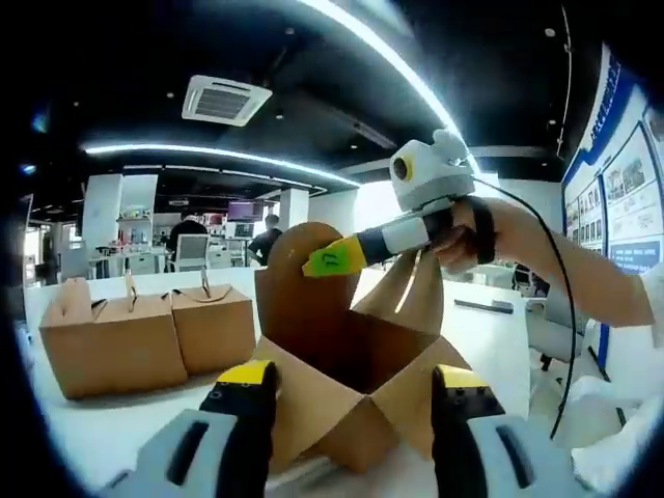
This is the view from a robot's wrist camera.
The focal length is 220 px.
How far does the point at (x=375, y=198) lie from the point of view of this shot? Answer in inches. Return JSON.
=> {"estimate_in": 193.3}
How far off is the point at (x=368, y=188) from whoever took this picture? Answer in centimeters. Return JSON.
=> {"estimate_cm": 499.4}
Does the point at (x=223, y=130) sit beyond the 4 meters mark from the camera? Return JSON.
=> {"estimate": false}
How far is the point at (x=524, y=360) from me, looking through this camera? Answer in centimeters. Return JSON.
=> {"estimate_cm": 21.8}
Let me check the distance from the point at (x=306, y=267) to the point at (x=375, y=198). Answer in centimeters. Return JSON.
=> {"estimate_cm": 505.3}
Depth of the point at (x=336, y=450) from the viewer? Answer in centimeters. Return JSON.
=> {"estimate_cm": 7.3}
